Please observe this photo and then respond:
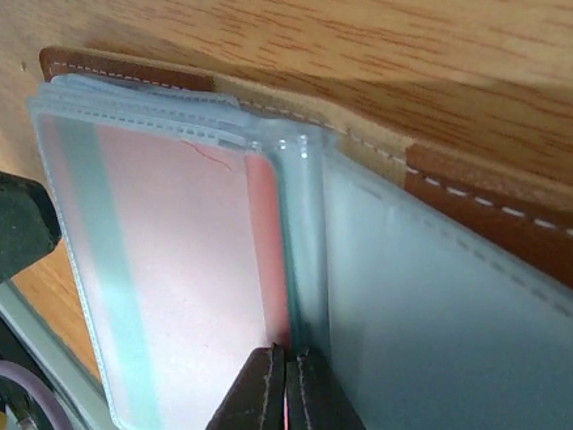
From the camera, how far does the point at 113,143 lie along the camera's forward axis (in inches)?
3.66

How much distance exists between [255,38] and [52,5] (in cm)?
6.9

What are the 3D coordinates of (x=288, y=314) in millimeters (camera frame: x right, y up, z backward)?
(0, -17, -88)

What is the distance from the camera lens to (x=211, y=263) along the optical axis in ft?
0.305

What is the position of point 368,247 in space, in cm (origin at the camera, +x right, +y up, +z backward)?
(1.2, -0.5, -7.5)

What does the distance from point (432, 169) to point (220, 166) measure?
0.033 metres

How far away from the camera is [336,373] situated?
3.56 inches

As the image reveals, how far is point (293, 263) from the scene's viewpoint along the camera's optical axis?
0.276 ft

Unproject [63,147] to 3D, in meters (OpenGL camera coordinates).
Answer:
(-0.044, 0.014, -0.101)

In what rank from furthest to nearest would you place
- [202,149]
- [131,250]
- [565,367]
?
[131,250]
[202,149]
[565,367]

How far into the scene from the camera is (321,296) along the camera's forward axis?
85mm

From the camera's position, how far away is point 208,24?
0.085 metres

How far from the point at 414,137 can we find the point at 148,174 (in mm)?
49

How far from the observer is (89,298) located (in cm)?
12.4

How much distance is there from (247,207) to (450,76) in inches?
1.45

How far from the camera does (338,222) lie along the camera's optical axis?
7.7 centimetres

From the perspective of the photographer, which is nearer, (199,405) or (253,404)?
(253,404)

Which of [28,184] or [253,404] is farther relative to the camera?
[28,184]

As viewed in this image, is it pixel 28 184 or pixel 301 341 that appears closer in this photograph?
pixel 301 341

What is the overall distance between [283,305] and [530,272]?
0.132 ft

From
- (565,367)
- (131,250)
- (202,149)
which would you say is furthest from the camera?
(131,250)

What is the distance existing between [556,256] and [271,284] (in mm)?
44

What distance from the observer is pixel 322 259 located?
0.082 m
